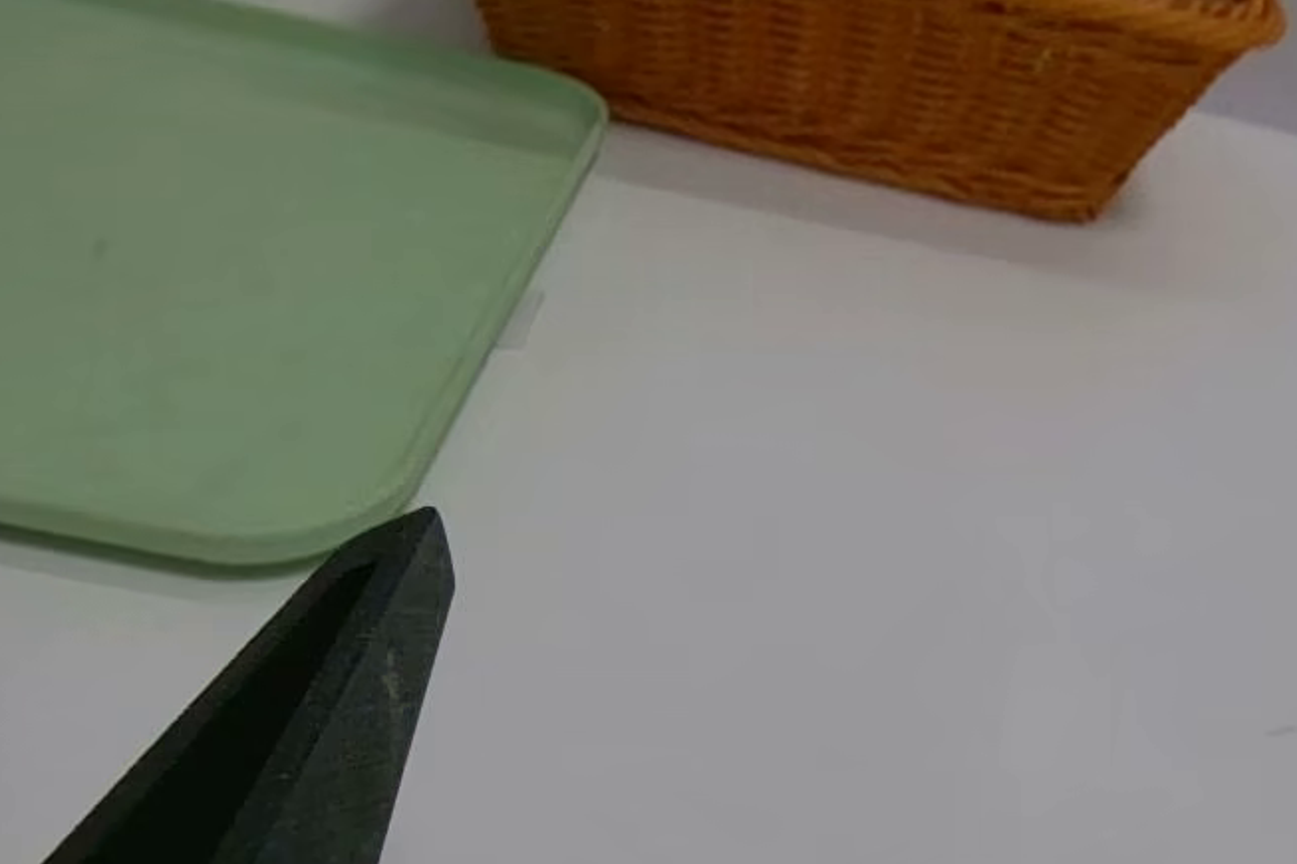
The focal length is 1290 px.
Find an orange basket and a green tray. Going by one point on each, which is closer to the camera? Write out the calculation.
Orange basket: pixel (803, 36), depth ~ 42.1 cm
Green tray: pixel (44, 245), depth ~ 33.0 cm
Comparison: 33.0 < 42.1
Closer: green tray
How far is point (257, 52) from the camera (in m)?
0.44
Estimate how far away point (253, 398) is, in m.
0.30
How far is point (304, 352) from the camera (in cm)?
31.8
